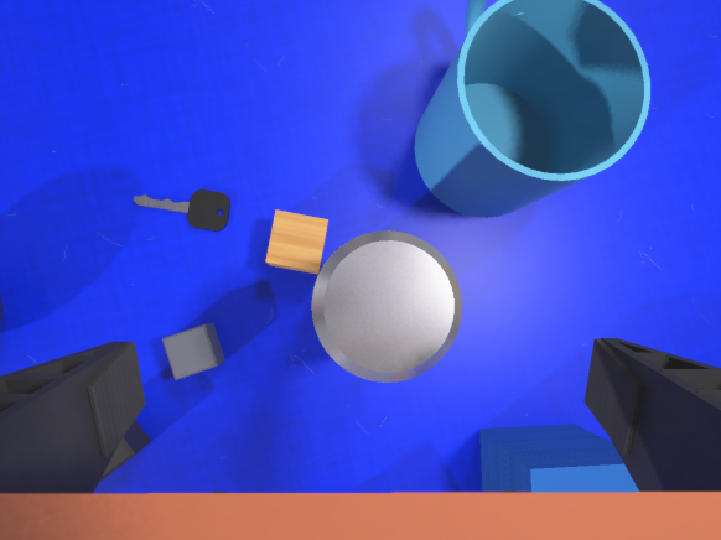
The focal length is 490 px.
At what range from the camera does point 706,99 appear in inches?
12.92

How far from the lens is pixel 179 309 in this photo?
0.291 m

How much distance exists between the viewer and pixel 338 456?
0.962 ft

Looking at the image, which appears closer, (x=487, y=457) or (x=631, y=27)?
(x=487, y=457)

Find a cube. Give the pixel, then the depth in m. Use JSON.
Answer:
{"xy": [296, 242], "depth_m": 0.269}

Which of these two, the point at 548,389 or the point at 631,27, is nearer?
the point at 548,389

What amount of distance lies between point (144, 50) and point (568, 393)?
339 millimetres

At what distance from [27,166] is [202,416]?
182 millimetres

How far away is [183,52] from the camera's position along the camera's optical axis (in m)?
0.300

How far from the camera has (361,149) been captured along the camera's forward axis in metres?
0.306

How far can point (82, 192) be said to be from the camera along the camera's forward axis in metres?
0.290

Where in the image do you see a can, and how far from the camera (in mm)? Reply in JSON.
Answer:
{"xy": [387, 306], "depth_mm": 167}

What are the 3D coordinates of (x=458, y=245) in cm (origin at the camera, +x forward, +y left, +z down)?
(30.8, -6.2, -1.5)

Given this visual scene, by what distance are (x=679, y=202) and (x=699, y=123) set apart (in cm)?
5.6

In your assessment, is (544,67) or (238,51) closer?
(544,67)

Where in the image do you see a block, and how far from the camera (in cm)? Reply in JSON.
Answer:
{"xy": [193, 351], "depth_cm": 26.7}

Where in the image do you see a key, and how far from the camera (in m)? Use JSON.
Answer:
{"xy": [196, 208], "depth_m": 0.292}

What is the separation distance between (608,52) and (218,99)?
218mm

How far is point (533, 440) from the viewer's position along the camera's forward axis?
27.5 centimetres

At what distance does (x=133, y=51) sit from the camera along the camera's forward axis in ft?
0.977

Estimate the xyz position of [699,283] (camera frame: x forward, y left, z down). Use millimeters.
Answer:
(320, -221, 8)

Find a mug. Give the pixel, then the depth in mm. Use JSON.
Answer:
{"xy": [530, 98], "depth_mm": 308}
